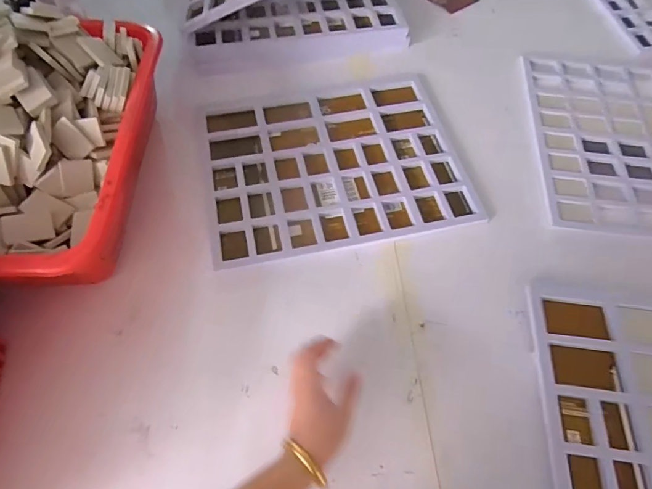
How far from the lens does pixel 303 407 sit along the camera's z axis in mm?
427

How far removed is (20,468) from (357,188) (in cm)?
56.7

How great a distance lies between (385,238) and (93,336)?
425 mm

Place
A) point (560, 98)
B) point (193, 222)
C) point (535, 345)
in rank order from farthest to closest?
point (560, 98) > point (193, 222) > point (535, 345)

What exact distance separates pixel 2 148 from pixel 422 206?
1.903ft

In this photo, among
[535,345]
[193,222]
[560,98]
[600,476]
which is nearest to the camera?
[600,476]

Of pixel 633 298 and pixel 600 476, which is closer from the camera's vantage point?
pixel 600 476

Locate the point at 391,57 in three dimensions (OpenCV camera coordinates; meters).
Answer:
(0.127, -0.362, 0.785)

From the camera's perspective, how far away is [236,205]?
25.41 inches

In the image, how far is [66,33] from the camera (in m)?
0.57

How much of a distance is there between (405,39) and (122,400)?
30.58 inches

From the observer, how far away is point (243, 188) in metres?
0.66

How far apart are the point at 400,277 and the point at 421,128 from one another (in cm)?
29.4

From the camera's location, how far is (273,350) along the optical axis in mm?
538

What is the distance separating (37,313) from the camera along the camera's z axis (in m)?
0.54

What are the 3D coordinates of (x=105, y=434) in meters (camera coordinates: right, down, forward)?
(-0.260, 0.224, 0.479)

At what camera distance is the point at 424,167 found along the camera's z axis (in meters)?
0.68

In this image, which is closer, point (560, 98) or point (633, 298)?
point (633, 298)

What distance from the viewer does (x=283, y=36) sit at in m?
0.78

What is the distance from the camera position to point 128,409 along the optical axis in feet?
1.62

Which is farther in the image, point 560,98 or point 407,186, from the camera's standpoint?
point 560,98

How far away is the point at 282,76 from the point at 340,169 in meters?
0.23

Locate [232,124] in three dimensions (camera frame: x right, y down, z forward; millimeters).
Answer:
(-166, -213, 723)
